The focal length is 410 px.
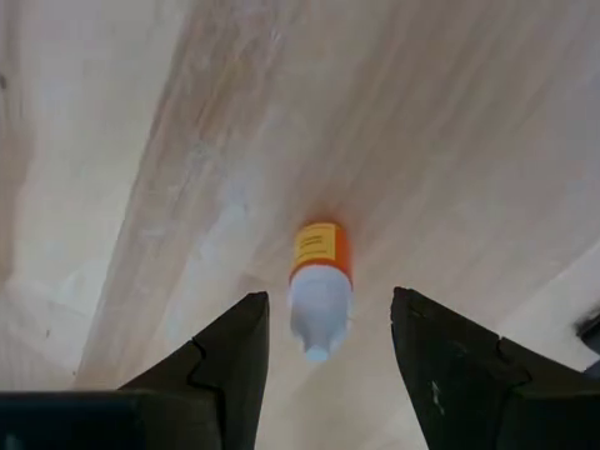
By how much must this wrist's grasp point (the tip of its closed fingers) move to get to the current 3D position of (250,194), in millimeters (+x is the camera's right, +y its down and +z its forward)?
(-24, -30, 24)

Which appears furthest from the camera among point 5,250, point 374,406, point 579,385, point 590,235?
point 374,406

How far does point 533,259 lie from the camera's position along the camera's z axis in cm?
13.9

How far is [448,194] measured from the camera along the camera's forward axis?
0.420 ft

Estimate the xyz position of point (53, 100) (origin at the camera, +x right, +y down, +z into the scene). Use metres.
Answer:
(-0.074, -0.037, 0.119)

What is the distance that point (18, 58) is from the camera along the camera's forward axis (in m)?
0.112

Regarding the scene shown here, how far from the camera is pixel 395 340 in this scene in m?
0.102

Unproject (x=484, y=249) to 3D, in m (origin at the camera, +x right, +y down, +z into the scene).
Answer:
(0.062, 0.008, 0.138)

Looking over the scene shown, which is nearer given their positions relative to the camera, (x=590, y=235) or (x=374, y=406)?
(x=590, y=235)

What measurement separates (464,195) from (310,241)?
50mm

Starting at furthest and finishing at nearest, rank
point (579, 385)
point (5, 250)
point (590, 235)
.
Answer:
point (5, 250) > point (590, 235) > point (579, 385)

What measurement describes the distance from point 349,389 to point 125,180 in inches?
5.24

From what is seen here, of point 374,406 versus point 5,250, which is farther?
point 374,406

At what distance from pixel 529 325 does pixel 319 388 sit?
0.093 m

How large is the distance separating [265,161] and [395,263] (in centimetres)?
5.8

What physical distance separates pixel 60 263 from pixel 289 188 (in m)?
0.098

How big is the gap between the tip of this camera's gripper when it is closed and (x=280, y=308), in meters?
0.055

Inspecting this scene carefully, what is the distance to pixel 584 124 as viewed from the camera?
0.113 m

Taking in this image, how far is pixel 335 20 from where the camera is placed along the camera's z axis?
0.103m

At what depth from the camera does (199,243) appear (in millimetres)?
146

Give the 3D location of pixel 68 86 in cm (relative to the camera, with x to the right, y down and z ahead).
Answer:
(-6.8, -4.0, 11.6)

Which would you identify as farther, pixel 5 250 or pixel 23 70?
pixel 5 250

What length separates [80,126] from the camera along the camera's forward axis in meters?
0.123

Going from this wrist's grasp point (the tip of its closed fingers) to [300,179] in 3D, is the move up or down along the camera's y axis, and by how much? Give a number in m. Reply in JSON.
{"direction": "up", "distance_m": 0.035}

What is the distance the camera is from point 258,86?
4.47 inches

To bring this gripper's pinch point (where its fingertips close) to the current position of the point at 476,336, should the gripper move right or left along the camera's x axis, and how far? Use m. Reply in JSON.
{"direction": "right", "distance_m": 0.026}

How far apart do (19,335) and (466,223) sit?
200mm
